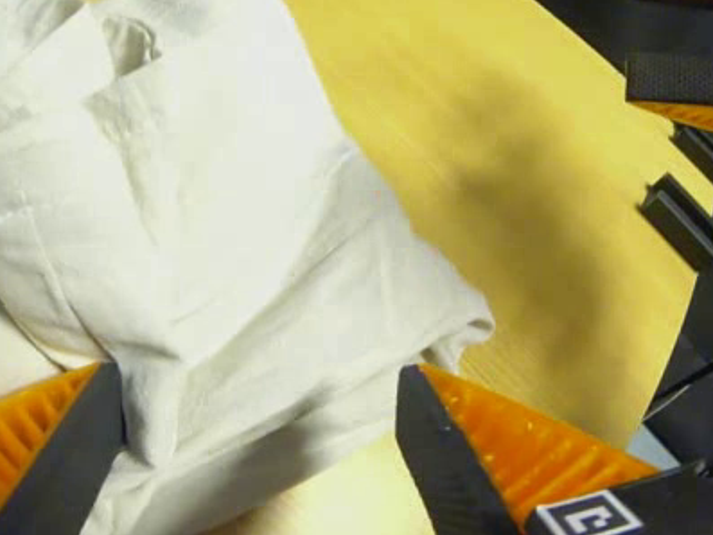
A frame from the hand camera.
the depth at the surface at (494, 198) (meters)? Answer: In this image, the depth of the surface at (494, 198) is roughly 0.304 m.
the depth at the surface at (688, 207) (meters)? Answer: In this image, the depth of the surface at (688, 207) is roughly 0.371 m.
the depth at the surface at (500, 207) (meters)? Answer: In this image, the depth of the surface at (500, 207) is roughly 0.302 m.
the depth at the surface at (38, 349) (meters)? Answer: In this image, the depth of the surface at (38, 349) is roughly 0.144 m.
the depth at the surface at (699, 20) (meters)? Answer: In this image, the depth of the surface at (699, 20) is roughly 0.661 m.
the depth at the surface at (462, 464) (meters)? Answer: In this image, the depth of the surface at (462, 464) is roughly 0.111 m.
